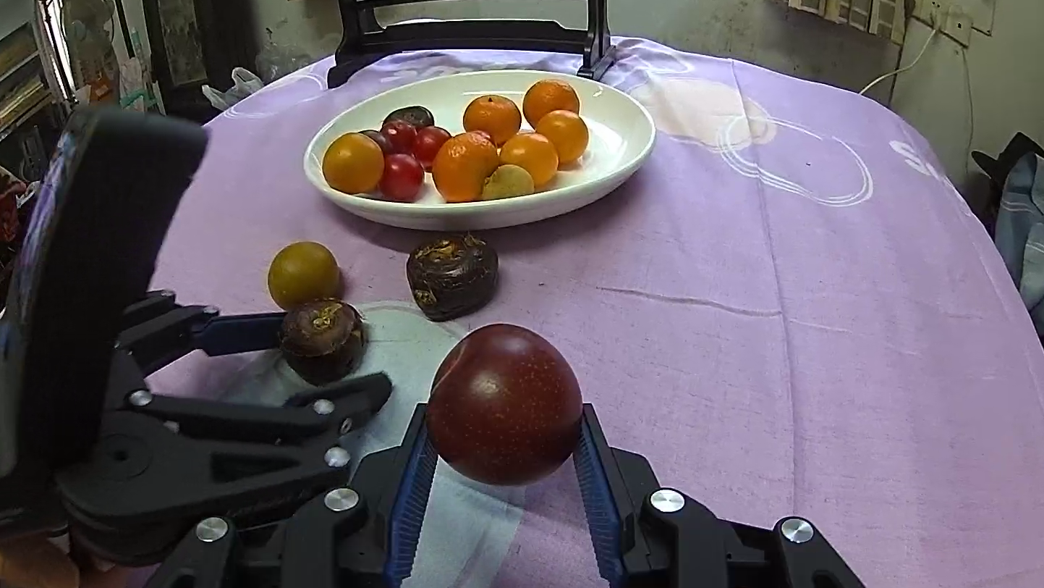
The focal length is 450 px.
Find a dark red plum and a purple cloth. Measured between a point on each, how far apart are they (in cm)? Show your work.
Dark red plum: pixel (504, 405), depth: about 9.6 cm
Purple cloth: pixel (794, 318), depth: about 19.9 cm
Offset across the image: about 15.2 cm
Depth offset = 19.9 - 9.6 = 10.3 cm
Distance = sqrt(offset across the image^2 + depth offset^2) = sqrt(15.2^2 + 10.3^2) = 18.4 cm
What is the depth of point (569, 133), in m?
0.280
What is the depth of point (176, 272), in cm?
25.9
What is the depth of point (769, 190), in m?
0.280
